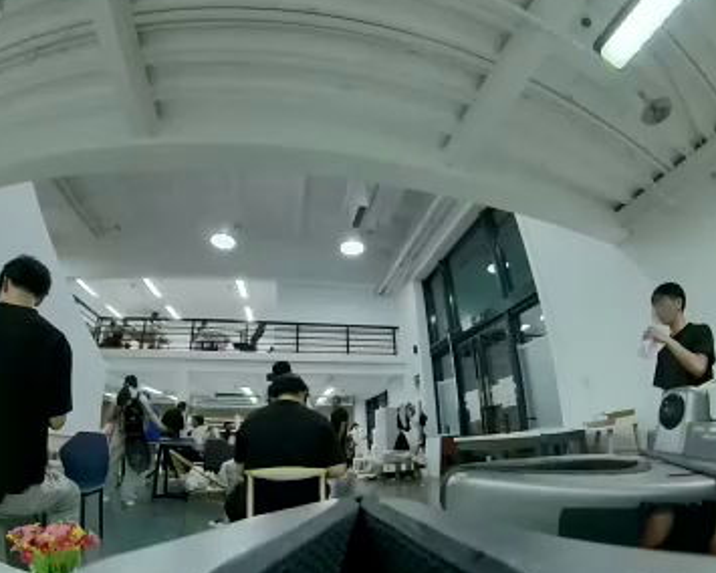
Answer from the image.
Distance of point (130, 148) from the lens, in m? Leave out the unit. 1.49
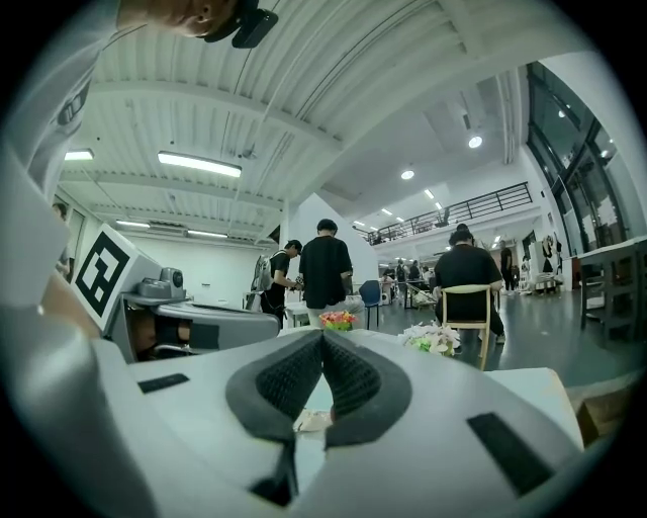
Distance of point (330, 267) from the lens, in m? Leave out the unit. 1.36
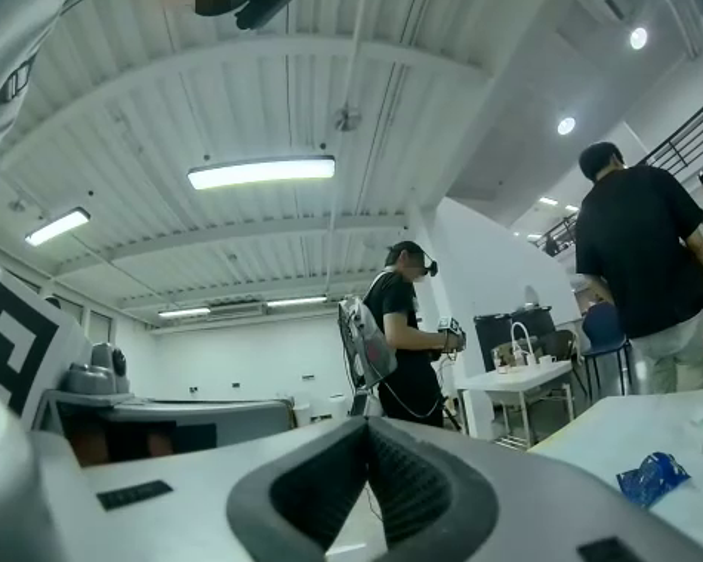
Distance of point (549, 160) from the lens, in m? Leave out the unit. 4.73
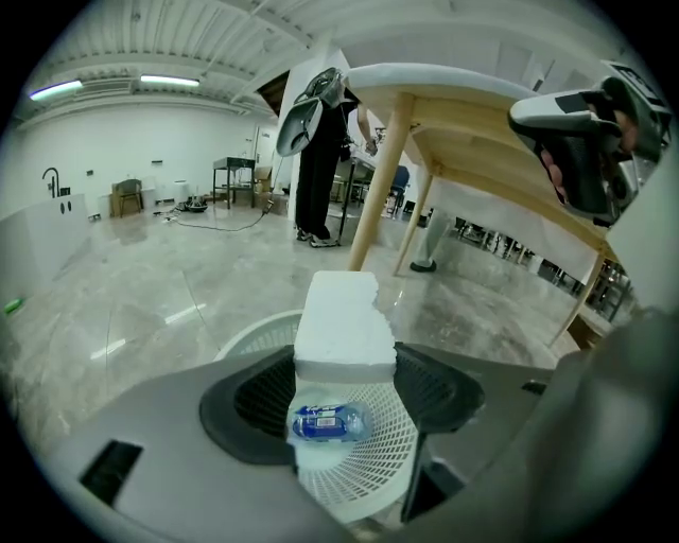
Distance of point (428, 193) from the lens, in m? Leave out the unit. 0.76
